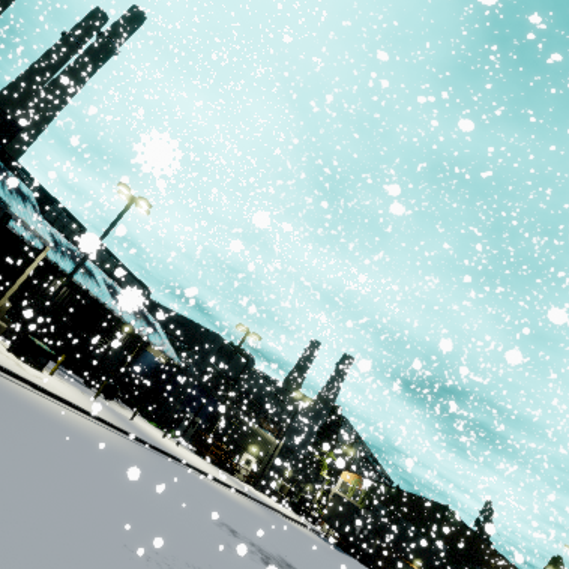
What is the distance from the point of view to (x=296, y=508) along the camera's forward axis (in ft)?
185

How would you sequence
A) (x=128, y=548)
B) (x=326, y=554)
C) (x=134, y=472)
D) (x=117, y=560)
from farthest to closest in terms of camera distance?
(x=326, y=554) > (x=128, y=548) > (x=117, y=560) > (x=134, y=472)

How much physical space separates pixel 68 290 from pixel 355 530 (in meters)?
36.9

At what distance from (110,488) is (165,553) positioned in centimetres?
280

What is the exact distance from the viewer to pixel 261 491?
49885 millimetres

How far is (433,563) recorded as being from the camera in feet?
196

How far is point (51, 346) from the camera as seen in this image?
3547 centimetres

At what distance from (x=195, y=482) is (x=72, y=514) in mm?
17805

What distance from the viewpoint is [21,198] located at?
86.5 feet

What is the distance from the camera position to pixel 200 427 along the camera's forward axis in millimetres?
51955

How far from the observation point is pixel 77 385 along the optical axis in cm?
3136

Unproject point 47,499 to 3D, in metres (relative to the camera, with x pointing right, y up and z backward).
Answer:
(-4.43, -3.92, -9.10)

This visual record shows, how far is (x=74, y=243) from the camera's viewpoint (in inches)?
1718

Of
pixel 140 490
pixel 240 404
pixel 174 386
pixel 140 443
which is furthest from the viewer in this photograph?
pixel 240 404

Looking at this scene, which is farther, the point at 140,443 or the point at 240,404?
the point at 240,404

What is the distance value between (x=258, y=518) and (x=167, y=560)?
2089 cm

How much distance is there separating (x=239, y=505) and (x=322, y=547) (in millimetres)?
14596

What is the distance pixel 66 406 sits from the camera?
20443 mm

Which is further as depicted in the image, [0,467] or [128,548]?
[128,548]

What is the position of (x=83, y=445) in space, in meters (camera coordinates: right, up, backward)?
(-6.58, -5.11, -15.79)

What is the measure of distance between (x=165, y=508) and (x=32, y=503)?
7.60m

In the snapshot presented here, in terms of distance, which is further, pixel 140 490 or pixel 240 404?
pixel 240 404

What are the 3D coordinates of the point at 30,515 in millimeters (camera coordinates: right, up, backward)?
(-4116, -3667, -7914)
